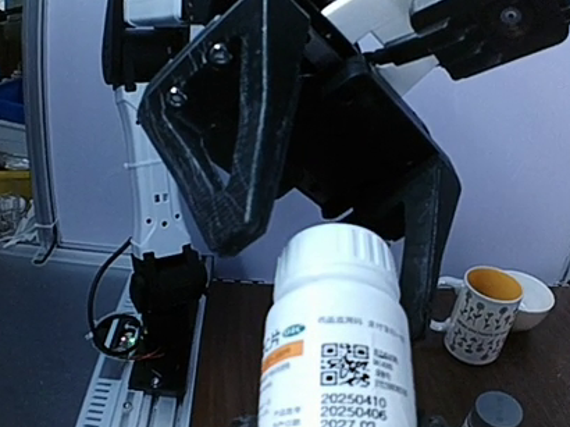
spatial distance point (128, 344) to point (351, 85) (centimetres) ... 54
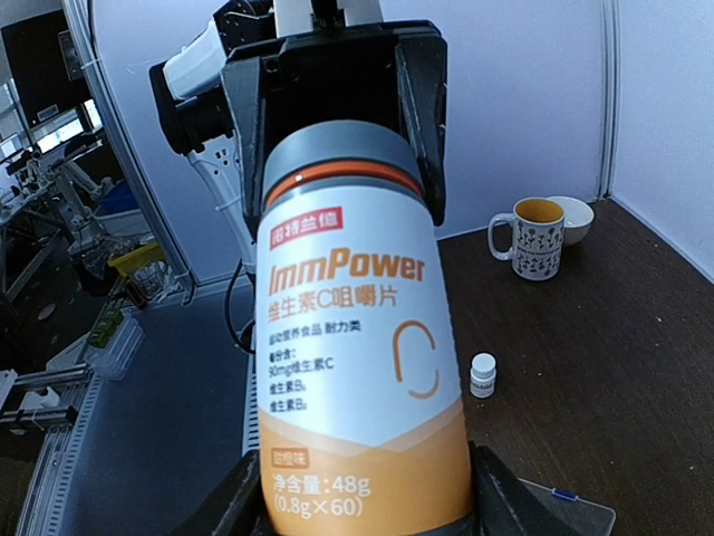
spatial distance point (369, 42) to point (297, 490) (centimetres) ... 16
